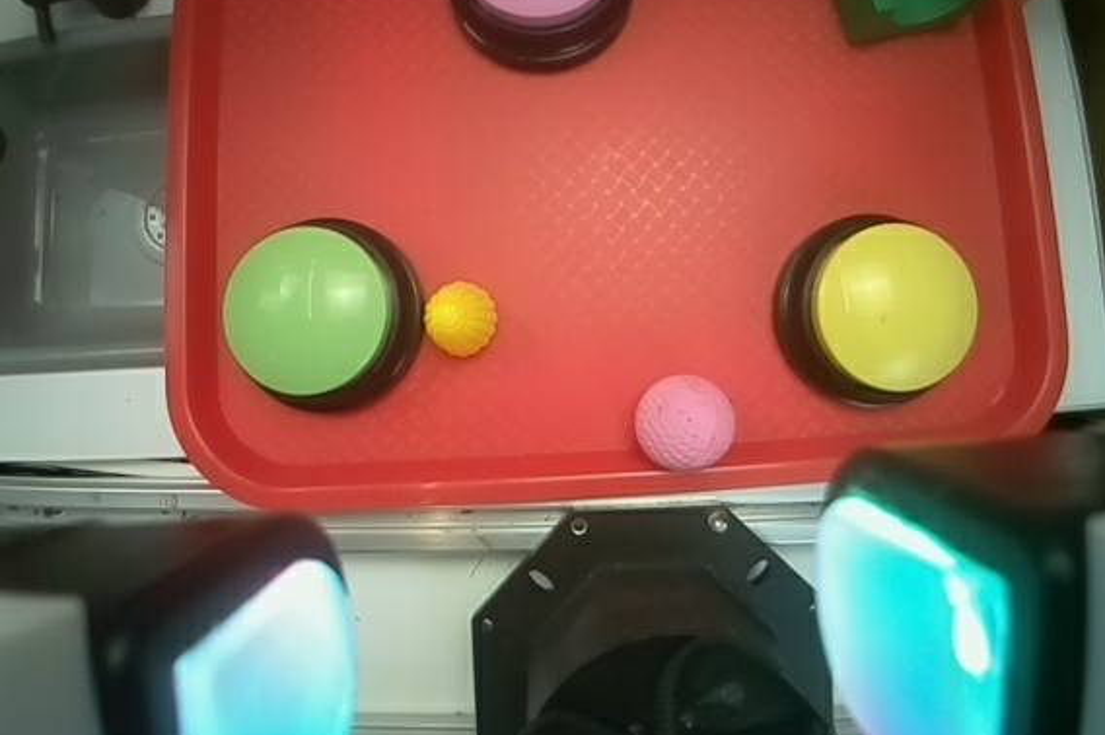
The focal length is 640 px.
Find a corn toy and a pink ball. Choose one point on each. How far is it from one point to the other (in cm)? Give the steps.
Corn toy: pixel (462, 321), depth ~ 26.6 cm
Pink ball: pixel (685, 422), depth ~ 25.9 cm
Gap across the image ~ 10.0 cm
Depth gap = 26.6 - 25.9 = 0.7 cm
Total distance = sqrt(gap across the image**2 + depth gap**2) = sqrt(10.0**2 + 0.7**2) = 10.0 cm
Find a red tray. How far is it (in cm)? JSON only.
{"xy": [582, 160], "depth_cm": 30.5}
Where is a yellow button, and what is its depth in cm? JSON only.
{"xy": [891, 304], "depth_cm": 26.5}
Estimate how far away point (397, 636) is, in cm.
28.6
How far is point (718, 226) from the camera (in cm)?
30.4
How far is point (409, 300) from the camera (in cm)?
28.3
